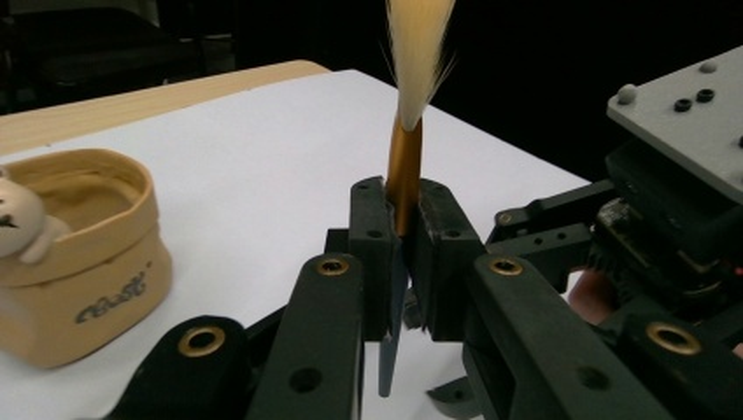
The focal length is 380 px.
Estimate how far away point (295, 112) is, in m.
0.431
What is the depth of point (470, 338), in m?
0.081
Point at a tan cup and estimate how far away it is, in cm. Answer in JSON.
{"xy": [79, 263], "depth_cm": 16.0}
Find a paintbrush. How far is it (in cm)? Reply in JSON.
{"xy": [403, 165], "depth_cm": 9.4}
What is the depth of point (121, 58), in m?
0.927
